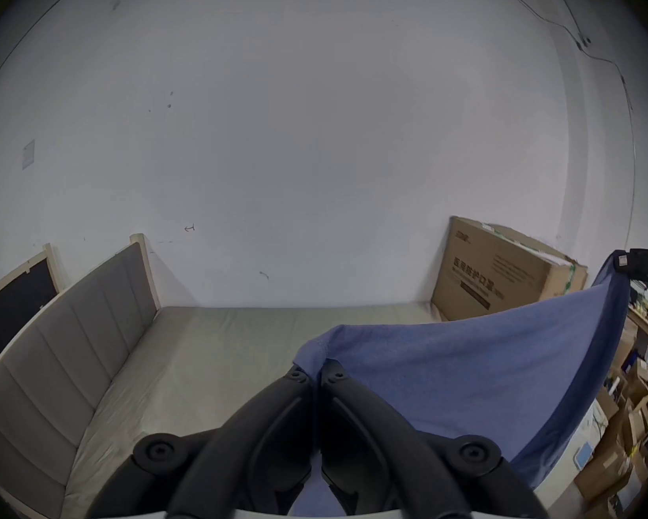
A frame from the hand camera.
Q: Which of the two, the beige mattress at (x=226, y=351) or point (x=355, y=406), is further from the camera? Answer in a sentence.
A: Of the beige mattress at (x=226, y=351) and point (x=355, y=406), the one farther from the camera is the beige mattress at (x=226, y=351).
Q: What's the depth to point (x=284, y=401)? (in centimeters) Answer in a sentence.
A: The camera is separated from point (x=284, y=401) by 7.0 cm.
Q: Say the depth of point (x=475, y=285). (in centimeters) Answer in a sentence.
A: Point (x=475, y=285) sits 86.6 cm from the camera.
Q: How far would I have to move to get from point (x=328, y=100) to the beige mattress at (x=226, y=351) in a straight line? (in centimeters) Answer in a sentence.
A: In the real scene, point (x=328, y=100) and the beige mattress at (x=226, y=351) are separated by 105.7 cm, point to point.
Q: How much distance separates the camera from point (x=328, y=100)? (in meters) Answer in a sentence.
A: From the lens, point (x=328, y=100) is about 0.757 m away.
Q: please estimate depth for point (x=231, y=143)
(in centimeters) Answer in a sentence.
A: The estimated depth of point (x=231, y=143) from the camera is 76.4 cm.
